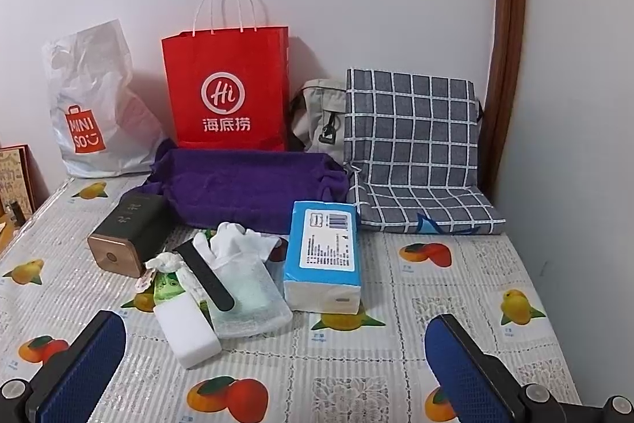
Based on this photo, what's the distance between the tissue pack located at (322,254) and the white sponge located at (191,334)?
approx. 17.9 cm
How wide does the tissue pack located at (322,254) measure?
approx. 8.9 cm
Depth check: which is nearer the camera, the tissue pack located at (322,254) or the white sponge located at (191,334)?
the white sponge
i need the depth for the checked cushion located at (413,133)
approx. 60.7 cm
